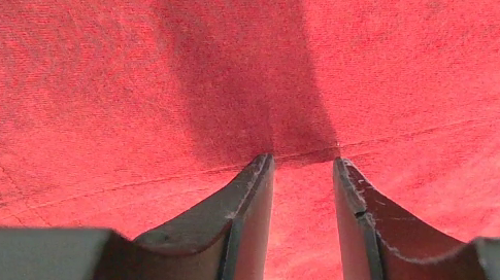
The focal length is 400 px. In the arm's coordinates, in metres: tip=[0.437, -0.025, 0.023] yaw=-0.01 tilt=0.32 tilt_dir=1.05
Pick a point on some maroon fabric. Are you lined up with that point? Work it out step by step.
Maroon fabric: pixel (422, 22)
Going straight down, the gripper lands at: (299, 153)
Offset right in the image: about 0.039 m
Offset up in the image: about 0.051 m
Image right, in the arm's axes = (cos(yaw), sin(yaw)) = (cos(-0.01), sin(-0.01)) = (1.000, -0.010)
Image up, in the arm's axes = (-sin(yaw), cos(yaw)) = (0.010, 1.000)
Move = offset right * image right + offset up * image up = 0.039 * (1.000, -0.010) + 0.051 * (0.010, 1.000) = (0.040, 0.051) m
Target = tip + move = (0.437, -0.025) + (0.040, 0.051) = (0.477, 0.026) m
Distance to move = sqrt(0.040^2 + 0.051^2) = 0.065 m
Lined up (within 0.02 m)? 0.065 >= 0.02, so no
